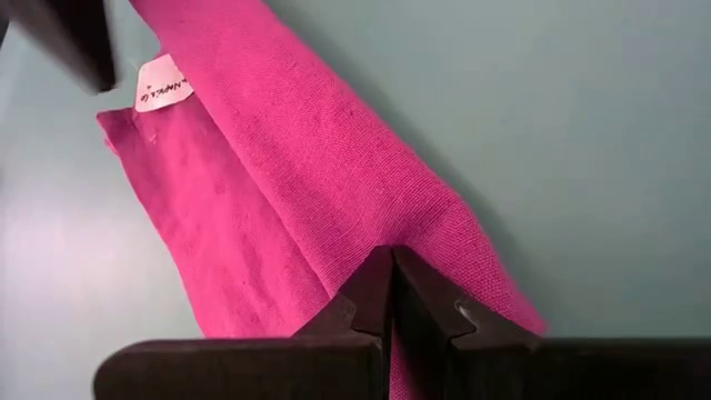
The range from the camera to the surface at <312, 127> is 12.4 centimeters.
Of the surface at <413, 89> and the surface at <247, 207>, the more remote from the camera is the surface at <247, 207>.
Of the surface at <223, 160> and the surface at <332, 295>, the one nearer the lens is the surface at <332, 295>.
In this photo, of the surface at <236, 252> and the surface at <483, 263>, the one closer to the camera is the surface at <483, 263>.
